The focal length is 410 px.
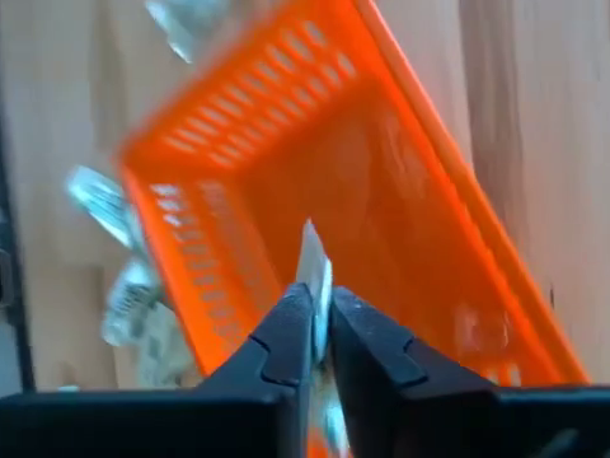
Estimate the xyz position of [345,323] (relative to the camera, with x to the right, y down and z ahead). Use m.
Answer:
(0.008, 0.019, 0.085)

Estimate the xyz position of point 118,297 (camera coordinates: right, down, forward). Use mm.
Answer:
(-108, 39, 233)

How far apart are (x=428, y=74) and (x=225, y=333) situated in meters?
0.130

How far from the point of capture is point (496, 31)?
0.505 feet

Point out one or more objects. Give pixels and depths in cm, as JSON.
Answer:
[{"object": "tray", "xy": [379, 190], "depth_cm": 17.4}]

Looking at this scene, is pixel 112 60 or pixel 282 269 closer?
pixel 282 269

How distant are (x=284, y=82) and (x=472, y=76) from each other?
0.071 meters

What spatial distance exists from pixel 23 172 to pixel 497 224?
0.316 m

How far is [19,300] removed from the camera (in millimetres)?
298

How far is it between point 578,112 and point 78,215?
0.895ft

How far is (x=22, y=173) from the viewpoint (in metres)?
0.291

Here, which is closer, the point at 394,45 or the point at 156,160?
the point at 394,45

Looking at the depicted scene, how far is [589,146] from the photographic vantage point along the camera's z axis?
144 mm

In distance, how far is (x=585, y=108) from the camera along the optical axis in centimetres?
14.4

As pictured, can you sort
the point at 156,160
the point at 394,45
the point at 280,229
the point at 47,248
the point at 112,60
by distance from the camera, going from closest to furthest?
the point at 394,45 → the point at 156,160 → the point at 280,229 → the point at 112,60 → the point at 47,248

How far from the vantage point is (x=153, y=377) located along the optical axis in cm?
22.7

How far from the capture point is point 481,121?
15.8 centimetres

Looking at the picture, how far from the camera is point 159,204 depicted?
0.168 metres
